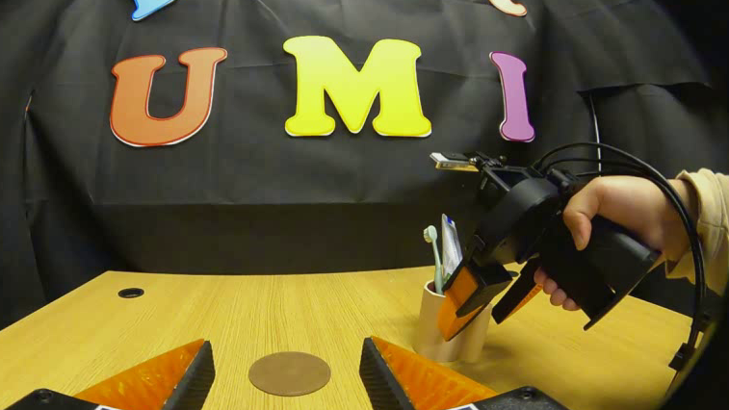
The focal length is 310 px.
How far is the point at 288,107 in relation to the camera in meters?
0.630

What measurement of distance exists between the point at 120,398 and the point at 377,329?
36.6cm

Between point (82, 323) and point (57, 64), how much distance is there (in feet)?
2.332

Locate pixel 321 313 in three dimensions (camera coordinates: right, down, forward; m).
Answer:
(-0.060, 0.187, 0.439)

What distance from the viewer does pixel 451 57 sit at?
0.742 metres

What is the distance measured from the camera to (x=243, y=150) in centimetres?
59.6

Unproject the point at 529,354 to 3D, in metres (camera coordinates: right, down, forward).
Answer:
(0.226, 0.205, 0.311)

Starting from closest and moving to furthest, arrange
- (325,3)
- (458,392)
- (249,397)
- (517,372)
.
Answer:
(458,392) → (249,397) → (517,372) → (325,3)

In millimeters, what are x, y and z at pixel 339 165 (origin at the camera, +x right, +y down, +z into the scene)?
(-52, -97, 656)

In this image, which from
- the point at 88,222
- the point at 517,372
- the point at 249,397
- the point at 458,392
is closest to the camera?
the point at 458,392

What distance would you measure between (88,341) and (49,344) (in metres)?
0.062

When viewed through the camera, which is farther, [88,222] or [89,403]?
[88,222]

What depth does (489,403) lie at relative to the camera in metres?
0.075

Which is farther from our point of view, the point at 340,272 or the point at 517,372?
the point at 340,272

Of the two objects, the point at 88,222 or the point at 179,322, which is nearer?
the point at 179,322

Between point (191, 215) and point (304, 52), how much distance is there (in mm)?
498

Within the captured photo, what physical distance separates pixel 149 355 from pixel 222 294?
23.1cm

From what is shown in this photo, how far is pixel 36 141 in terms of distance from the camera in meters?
0.384

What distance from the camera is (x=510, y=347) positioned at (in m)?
0.333

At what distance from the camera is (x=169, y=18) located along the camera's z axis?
54.0 centimetres

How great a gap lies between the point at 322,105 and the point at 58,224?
0.696 metres

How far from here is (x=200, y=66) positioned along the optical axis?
22.42 inches

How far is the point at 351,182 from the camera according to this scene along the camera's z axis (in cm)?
66.2
